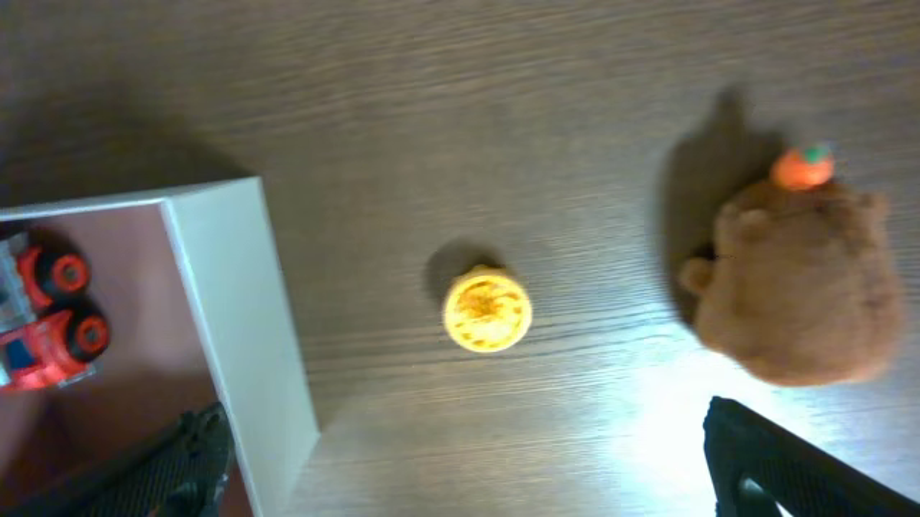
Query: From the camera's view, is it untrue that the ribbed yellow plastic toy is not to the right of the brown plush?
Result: No.
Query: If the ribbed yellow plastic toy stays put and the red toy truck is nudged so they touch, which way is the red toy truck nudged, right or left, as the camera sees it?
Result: Right.
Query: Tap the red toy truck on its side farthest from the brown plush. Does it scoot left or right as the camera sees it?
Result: Right.
